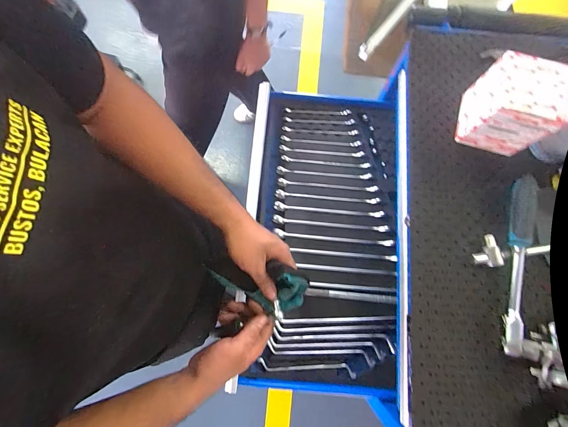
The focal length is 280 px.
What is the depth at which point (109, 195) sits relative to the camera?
0.560 meters

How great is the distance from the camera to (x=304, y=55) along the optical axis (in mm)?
1696

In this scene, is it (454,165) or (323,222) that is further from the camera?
(323,222)

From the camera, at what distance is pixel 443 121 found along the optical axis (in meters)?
0.469

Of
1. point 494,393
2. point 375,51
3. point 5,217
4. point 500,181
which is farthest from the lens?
point 375,51

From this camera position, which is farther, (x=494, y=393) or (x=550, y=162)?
(x=550, y=162)

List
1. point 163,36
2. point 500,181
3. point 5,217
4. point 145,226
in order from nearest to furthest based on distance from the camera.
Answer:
1. point 5,217
2. point 500,181
3. point 145,226
4. point 163,36

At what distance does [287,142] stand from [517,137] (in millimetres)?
395

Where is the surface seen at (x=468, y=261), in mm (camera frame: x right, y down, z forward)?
(271, 71, 417)

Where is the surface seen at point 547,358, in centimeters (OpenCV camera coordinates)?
(32.0, 17.5, 34.4)

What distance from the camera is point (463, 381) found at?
1.251 ft

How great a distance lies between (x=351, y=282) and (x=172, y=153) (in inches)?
15.50

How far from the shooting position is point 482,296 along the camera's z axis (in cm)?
40.5

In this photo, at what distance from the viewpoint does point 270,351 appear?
0.527 m

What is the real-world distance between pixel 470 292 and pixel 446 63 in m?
0.380

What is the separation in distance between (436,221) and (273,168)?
0.328 m

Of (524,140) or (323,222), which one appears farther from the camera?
(323,222)

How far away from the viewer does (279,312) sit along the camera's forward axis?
39.3 cm

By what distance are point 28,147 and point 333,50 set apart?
183.3 centimetres

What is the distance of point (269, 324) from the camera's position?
40.2 cm

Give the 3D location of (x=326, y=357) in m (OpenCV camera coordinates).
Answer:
(0.079, 0.268, 0.529)

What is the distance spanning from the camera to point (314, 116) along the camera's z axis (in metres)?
0.636

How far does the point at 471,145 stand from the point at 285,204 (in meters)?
0.339
